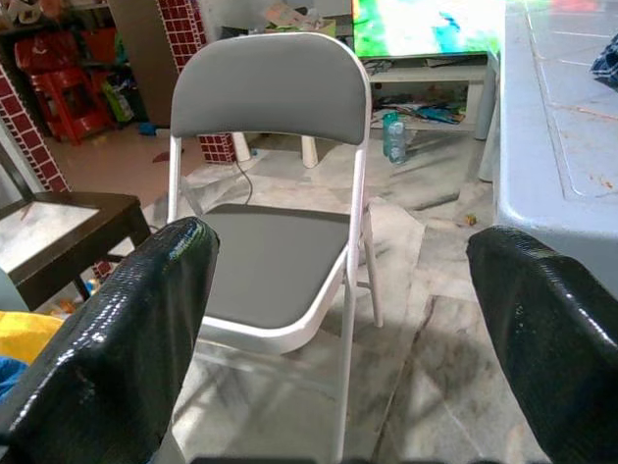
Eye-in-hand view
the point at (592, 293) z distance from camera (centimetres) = 7
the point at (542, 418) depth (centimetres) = 7
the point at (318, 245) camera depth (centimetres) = 77
